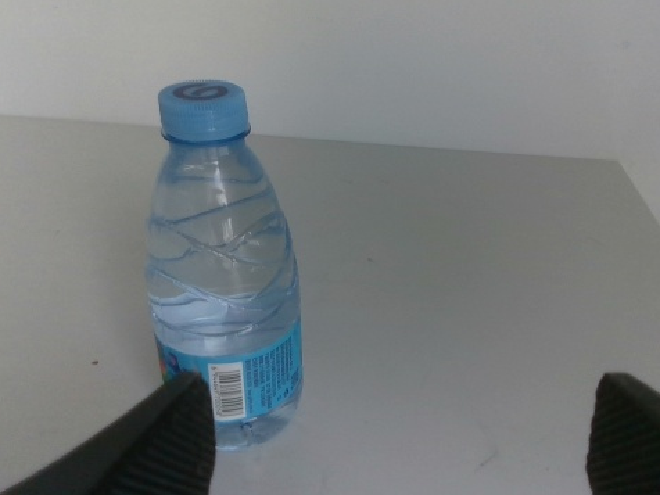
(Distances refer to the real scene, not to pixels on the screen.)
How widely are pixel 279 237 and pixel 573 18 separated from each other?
0.43 m

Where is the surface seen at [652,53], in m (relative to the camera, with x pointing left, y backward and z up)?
(-0.297, -0.566, 0.179)

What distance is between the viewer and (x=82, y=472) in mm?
82

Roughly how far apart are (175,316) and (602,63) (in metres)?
0.49

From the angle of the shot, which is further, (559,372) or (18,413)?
(559,372)

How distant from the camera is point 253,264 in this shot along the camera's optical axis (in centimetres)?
24.9

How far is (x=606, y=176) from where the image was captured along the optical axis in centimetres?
60.6

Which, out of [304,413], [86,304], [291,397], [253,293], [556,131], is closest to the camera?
[253,293]

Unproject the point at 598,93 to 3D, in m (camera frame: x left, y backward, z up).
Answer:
(-0.258, -0.592, 0.148)

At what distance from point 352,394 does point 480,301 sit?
0.408ft

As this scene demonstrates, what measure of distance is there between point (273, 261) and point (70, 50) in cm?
47.3

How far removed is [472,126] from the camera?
0.62 meters

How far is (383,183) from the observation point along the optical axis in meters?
0.57

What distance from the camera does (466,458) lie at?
29.6cm

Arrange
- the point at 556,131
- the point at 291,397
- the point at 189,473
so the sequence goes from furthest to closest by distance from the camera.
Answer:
the point at 556,131
the point at 291,397
the point at 189,473

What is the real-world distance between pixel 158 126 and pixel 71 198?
166 mm

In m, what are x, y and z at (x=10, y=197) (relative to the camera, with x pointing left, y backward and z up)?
(0.258, -0.524, 0.040)

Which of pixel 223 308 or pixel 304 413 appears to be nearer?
pixel 223 308

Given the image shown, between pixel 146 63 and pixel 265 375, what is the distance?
446 millimetres

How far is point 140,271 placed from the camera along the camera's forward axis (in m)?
0.43

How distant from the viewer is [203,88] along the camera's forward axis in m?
0.23

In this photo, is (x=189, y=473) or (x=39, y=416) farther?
(x=39, y=416)

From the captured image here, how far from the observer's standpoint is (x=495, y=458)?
0.30 meters
